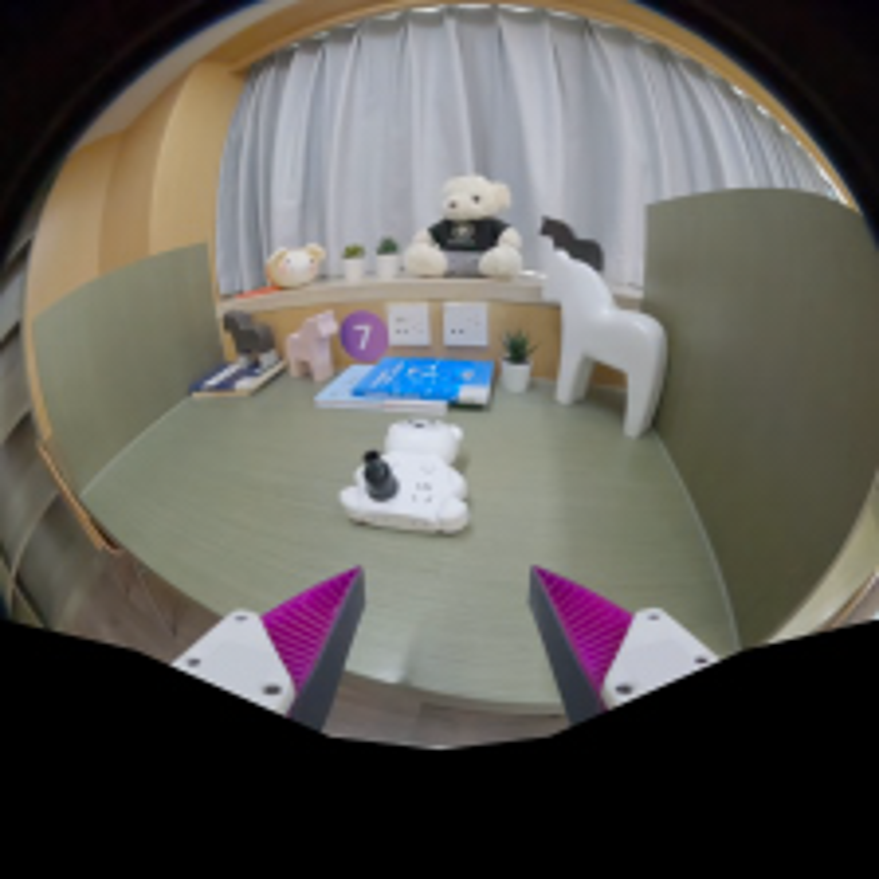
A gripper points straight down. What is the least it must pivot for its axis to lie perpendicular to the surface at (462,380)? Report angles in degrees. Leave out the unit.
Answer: 3
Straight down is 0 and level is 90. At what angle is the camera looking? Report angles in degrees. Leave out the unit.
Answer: 58
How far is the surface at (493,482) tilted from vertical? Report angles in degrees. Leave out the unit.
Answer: 90
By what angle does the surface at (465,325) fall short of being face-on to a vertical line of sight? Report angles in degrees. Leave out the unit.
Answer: 89
